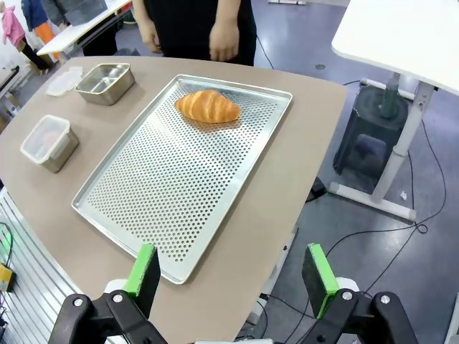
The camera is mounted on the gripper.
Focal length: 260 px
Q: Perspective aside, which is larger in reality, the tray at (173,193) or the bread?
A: tray
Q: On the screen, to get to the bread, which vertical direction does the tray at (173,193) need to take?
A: up
